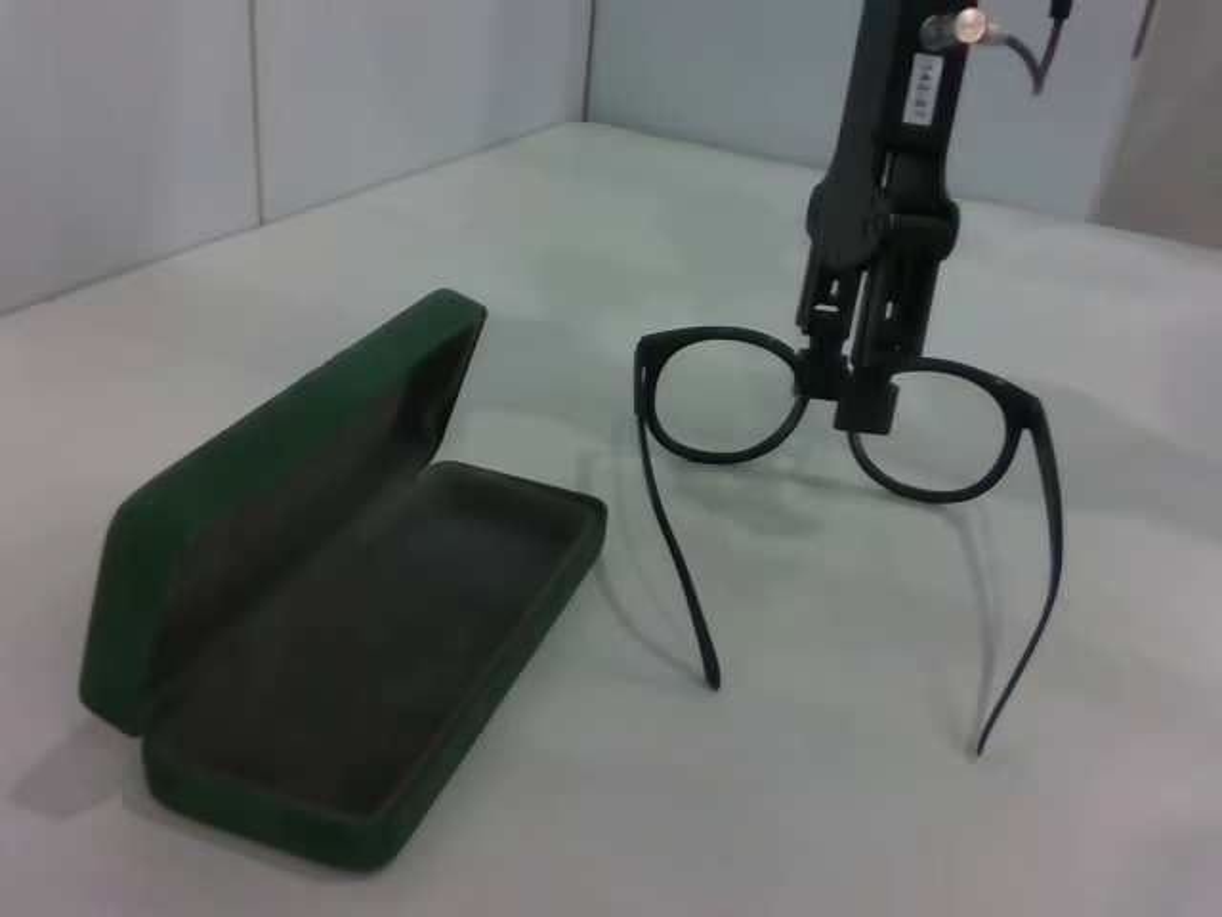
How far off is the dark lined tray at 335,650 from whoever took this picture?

317 millimetres from the camera.

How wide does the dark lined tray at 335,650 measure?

Something like 99 millimetres.

